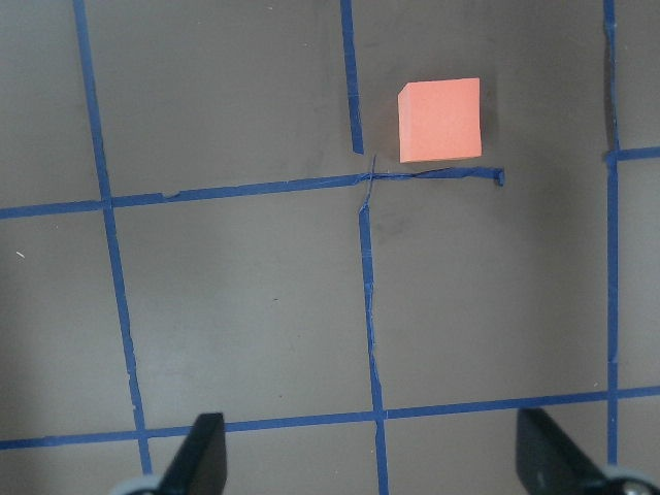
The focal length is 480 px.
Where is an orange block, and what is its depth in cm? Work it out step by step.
Position in the image: (438, 110)
Edge pixels: (399, 122), (479, 118)
Size in the image = sqrt((479 - 399)**2 + (122 - 118)**2) = 80 px
True size ~ 6.6 cm
Distance from the camera = focal length * true size / size in the image = 480 * 6.6 / 80 = 39.6 cm
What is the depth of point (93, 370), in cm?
48.5
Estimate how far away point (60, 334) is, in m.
0.48
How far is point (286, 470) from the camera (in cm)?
49.9
